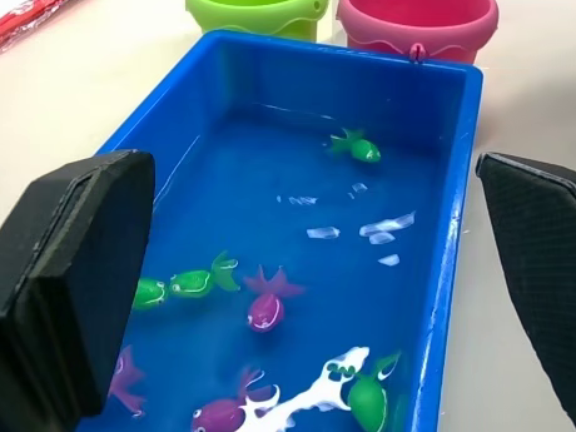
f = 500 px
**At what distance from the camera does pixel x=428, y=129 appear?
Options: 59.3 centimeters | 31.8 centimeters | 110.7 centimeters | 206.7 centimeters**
31.8 centimeters

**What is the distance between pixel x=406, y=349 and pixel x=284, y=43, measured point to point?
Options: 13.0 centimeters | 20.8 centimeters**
20.8 centimeters

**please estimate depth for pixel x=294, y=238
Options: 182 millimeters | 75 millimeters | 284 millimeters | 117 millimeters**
284 millimeters

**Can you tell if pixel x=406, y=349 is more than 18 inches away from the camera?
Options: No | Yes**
No

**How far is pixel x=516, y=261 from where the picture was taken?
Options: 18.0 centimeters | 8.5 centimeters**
8.5 centimeters

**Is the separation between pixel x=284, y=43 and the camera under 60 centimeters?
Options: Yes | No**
Yes

